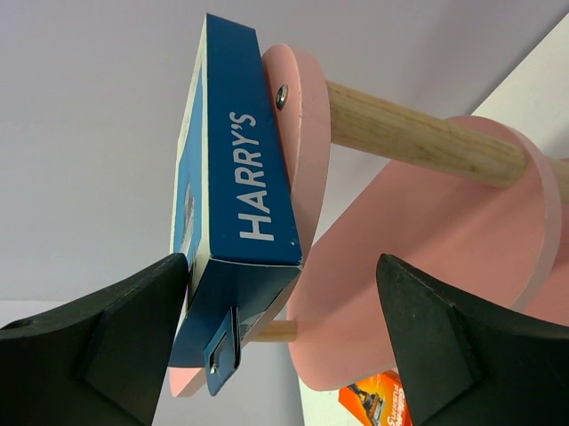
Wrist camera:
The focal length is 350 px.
Question: Work out how far the blue box near [234, 226] is from the camera's viewpoint. Tell me briefly.
Answer: Roughly 0.128 meters from the viewpoint.

Question: What's the left-right separation from the fingertips to the blue box near [234, 226]? Tell me briefly.
Answer: 0.015 meters left, roughly.

